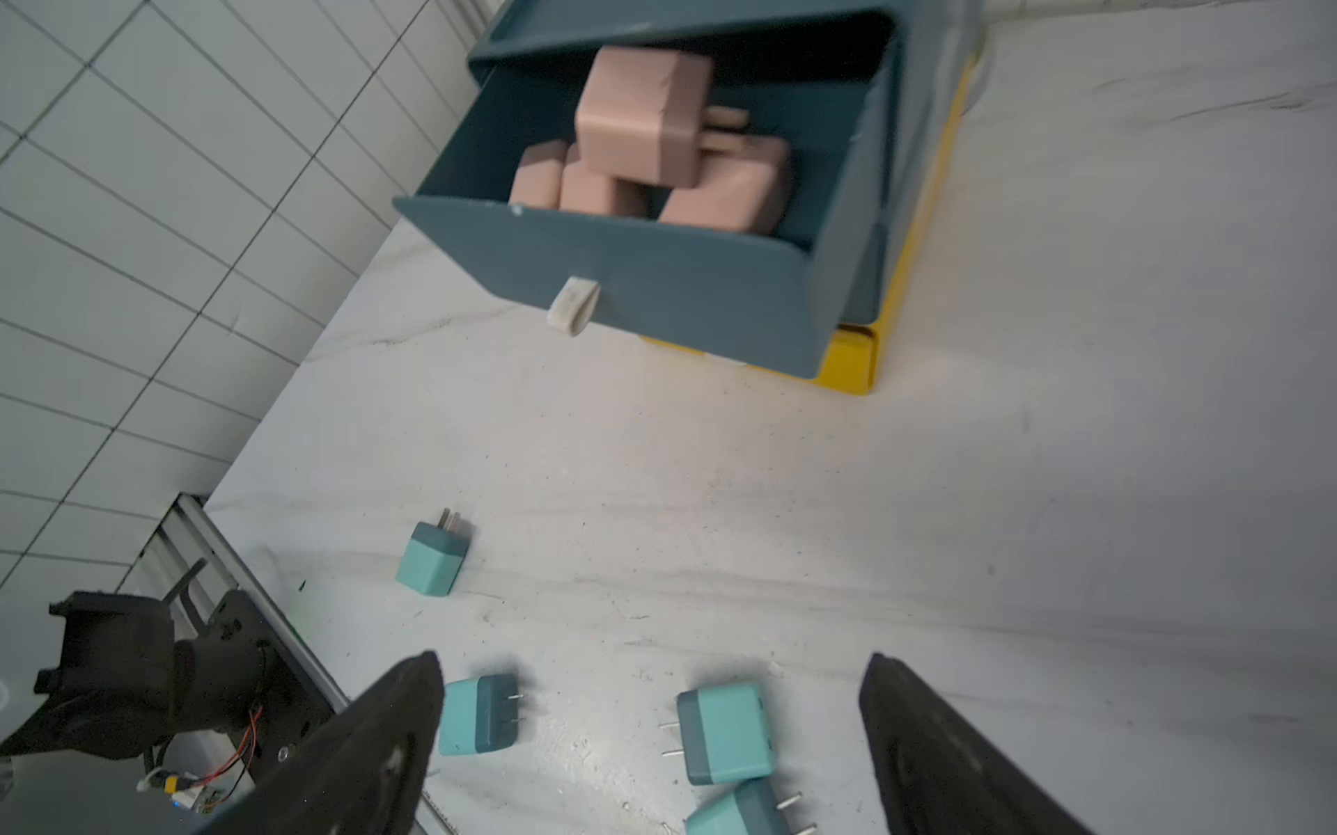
Before I do anything, I need to know how wide the teal plug near (439, 546) is. Tell me briefly. -> 44 mm wide.
Compute the depth of the teal plug near (439, 546) in camera coordinates. Tell me briefly. -> The depth is 367 mm.
